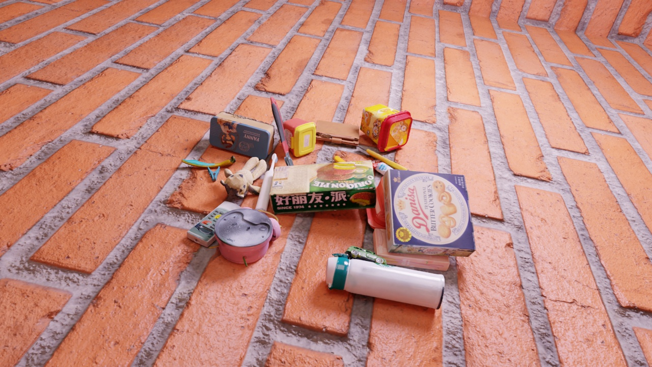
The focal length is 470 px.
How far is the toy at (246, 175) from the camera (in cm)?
112.5
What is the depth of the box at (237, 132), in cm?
125.2
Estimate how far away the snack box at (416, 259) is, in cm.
101.3
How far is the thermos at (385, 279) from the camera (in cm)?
90.2
